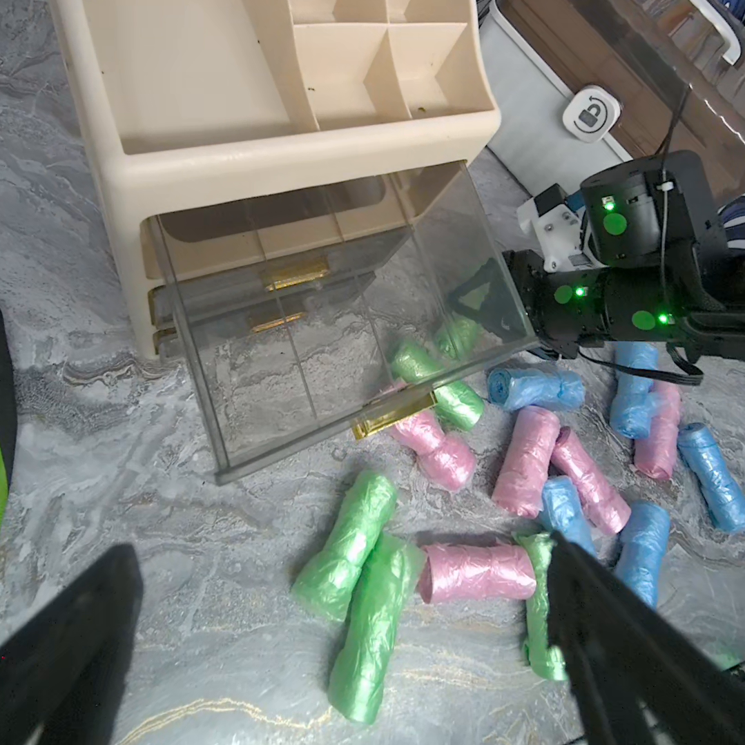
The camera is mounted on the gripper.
Looking at the green roll at column 328, row 577 and the organiser at column 273, row 56, the one lying closer to the gripper's fingertips is the organiser.
Which way the green roll at column 328, row 577 moves to reach the pale-green crinkly plastic roll at column 462, row 402, left or right in the image: right.
the pale-green crinkly plastic roll at column 462, row 402 is the destination; in depth from the camera, the organiser at column 273, row 56 goes farther
The way the pale-green crinkly plastic roll at column 462, row 402 must go, vertically in the frame, to land at the organiser at column 273, row 56 is up.
